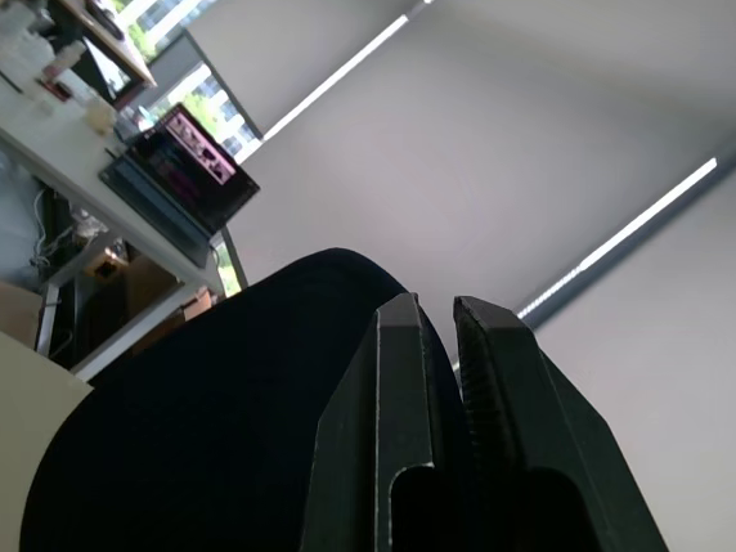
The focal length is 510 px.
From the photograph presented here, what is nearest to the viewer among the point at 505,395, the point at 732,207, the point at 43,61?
the point at 505,395

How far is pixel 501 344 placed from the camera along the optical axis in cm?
7.5

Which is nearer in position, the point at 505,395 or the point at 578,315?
the point at 505,395

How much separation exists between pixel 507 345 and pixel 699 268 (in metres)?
1.027

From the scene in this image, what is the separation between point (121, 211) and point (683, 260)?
113.7 cm

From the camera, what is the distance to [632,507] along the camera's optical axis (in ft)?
0.195

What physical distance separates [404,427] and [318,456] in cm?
1.2

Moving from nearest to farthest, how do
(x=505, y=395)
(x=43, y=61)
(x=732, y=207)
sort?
(x=505, y=395) → (x=732, y=207) → (x=43, y=61)

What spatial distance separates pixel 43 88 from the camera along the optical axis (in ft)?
3.892

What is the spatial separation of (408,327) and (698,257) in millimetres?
1040

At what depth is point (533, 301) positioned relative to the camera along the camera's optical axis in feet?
3.514

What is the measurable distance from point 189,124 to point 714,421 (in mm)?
1337

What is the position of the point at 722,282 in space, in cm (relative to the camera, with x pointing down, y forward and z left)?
(1.1, 89.2, -62.6)

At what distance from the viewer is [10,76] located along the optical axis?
42.39 inches

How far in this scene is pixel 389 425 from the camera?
63 mm

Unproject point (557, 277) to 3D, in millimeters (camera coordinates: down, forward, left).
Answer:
(3, 1073, -400)

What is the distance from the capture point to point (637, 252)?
0.987 meters

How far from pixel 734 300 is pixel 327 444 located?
1.027 metres

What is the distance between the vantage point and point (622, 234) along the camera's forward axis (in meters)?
1.031

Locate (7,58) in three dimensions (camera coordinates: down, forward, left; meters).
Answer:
(-0.483, 1.118, 0.802)

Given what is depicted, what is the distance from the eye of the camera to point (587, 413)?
67 millimetres

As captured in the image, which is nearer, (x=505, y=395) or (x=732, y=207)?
(x=505, y=395)

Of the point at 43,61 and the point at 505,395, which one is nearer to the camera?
the point at 505,395
